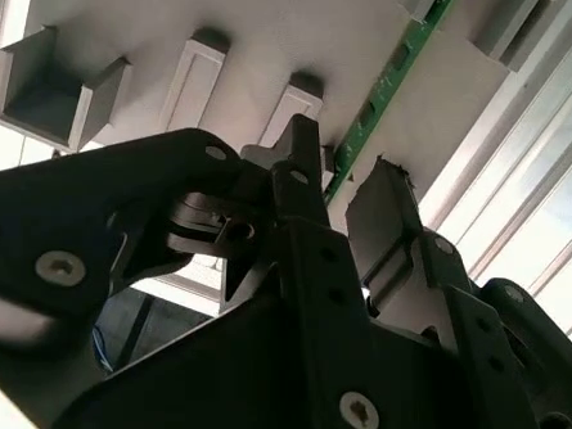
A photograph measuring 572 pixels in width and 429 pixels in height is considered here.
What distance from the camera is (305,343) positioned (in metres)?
0.07

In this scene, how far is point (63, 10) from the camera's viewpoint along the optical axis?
0.733 ft

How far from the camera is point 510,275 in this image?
296 mm

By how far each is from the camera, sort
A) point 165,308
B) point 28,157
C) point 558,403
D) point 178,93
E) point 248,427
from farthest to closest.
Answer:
point 165,308
point 28,157
point 178,93
point 558,403
point 248,427

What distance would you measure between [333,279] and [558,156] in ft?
0.71

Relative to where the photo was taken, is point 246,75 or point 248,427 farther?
point 246,75

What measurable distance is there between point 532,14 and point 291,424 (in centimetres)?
19.3

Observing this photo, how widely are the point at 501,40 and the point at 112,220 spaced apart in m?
0.17

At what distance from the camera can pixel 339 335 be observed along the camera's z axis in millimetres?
77

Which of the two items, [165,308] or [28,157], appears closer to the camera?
[28,157]

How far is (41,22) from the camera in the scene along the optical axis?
0.744 ft

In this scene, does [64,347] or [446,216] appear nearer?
[64,347]

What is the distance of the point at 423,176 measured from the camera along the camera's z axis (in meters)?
0.26

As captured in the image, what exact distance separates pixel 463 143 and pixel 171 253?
0.19m

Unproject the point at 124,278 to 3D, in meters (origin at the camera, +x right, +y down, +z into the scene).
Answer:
(-0.030, 0.012, 0.096)

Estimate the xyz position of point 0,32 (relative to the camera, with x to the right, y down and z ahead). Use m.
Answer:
(-0.134, -0.086, 0.240)

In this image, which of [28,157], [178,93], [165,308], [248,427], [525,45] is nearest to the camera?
[248,427]

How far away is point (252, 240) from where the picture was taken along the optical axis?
0.12 m

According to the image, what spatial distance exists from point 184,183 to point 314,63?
0.478ft

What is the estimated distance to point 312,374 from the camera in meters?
0.07

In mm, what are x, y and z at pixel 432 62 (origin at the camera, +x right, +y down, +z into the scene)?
(66, -69, 225)

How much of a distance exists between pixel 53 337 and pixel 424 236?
0.09 meters

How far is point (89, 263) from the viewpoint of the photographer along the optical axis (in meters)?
0.07
